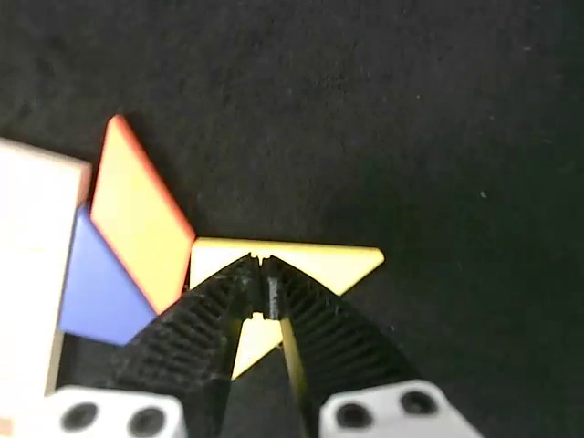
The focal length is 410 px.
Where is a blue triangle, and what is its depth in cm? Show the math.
Position in the image: (100, 293)
Edge pixels: (62, 302), (121, 263)
Size in pixels = √((121 − 62)² + (302 − 263)²) = 71 px
True size ≈ 2.8 cm
Distance from the camera = focal length × true size ÷ size in pixels = 410 × 2.8 ÷ 71 = 16.2 cm
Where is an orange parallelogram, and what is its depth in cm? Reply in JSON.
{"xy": [137, 213], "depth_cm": 15.1}
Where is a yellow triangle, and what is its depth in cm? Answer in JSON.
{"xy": [316, 264], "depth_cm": 15.9}
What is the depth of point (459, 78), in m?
0.15
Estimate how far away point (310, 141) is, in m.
0.15
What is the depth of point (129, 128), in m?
0.14
